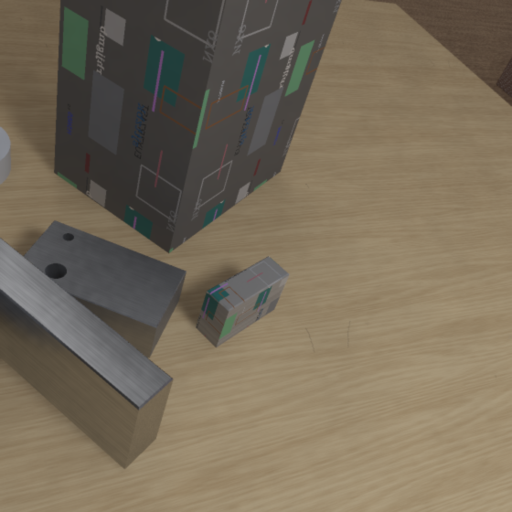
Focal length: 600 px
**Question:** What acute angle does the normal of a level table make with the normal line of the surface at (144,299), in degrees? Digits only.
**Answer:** 0

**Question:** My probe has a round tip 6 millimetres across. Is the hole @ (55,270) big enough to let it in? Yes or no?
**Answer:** Yes.

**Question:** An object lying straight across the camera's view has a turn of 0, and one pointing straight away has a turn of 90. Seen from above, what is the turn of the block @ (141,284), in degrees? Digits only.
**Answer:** 15

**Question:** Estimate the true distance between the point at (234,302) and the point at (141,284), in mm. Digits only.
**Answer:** 52

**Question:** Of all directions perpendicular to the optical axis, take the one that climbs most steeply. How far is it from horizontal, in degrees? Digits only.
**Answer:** 48

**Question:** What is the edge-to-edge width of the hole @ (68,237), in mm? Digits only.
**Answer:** 6

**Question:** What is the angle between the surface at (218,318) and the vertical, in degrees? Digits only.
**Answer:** 0

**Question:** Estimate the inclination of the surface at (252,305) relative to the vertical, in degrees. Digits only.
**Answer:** 0

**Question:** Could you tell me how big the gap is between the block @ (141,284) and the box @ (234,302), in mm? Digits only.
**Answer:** 16

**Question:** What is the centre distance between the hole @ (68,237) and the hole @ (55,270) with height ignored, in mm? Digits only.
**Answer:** 27

